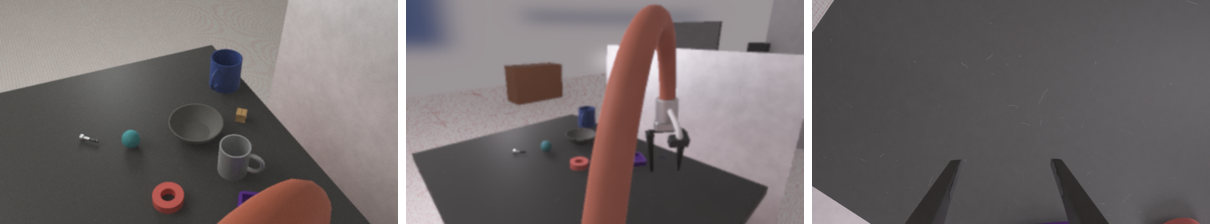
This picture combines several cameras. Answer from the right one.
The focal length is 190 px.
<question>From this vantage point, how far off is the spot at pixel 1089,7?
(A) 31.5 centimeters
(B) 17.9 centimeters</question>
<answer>B</answer>
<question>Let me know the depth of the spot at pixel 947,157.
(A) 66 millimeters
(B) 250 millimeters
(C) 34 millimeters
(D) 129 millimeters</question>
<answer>B</answer>
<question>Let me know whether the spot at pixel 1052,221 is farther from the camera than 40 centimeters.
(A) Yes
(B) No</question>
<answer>B</answer>
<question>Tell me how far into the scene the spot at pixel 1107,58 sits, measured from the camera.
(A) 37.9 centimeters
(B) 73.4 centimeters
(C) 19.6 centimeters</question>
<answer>C</answer>
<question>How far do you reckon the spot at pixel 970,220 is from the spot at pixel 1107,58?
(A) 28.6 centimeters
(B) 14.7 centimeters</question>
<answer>A</answer>
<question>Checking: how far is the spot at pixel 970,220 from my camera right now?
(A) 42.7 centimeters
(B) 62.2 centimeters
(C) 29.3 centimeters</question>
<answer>C</answer>
